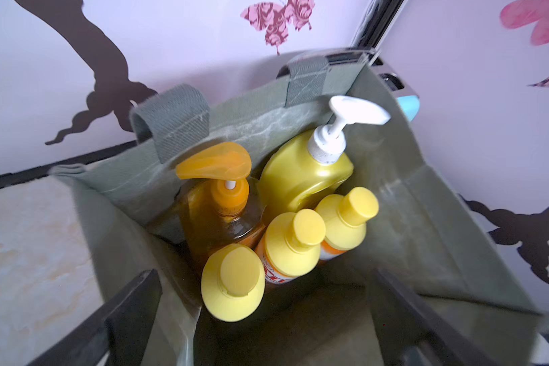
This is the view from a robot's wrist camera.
Query: Suppose the picture were reflected as in a mirror. Where would the gripper sit relative to the big yellow pump bottle at (303, 172), left or right?
Result: right
Query: If this photo were rotated 180 degrees, which side of the big yellow pump bottle at (303, 172) would the orange pump bottle at (215, 214) be on: left or right?
Result: right
